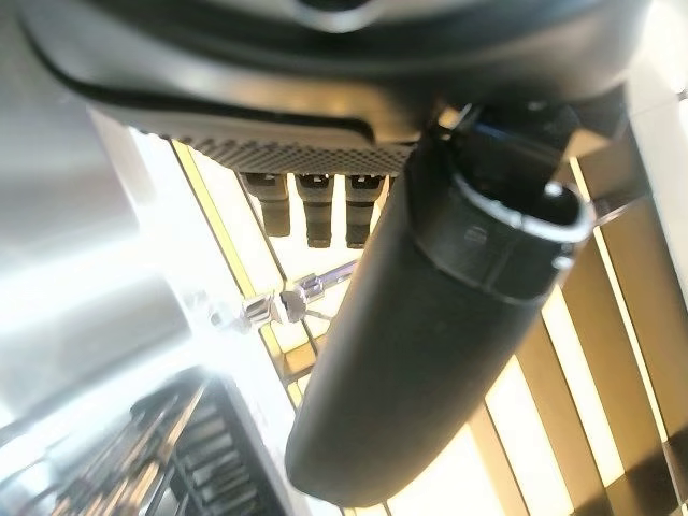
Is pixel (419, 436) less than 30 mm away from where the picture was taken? no
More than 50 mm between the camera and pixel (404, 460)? yes
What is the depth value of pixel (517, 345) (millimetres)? 63 mm
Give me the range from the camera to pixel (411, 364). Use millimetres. 61 mm
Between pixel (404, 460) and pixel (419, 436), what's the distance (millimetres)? 10 mm
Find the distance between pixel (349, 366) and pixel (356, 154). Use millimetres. 45 mm
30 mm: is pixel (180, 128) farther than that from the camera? yes
